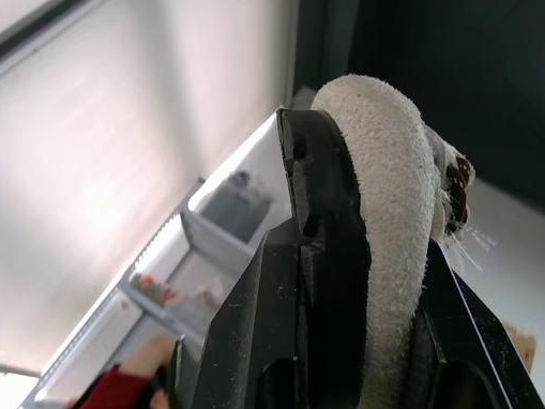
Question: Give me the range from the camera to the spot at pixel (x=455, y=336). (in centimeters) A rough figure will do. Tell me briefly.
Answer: 6 centimeters or so.

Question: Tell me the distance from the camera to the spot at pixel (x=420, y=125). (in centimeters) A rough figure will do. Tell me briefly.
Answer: About 8 centimeters.

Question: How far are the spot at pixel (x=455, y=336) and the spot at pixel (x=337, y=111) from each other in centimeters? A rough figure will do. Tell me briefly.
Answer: Roughly 5 centimeters in a straight line.

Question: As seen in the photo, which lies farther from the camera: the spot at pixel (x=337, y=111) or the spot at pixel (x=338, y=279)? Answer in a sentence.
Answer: The spot at pixel (x=337, y=111) is deeper.

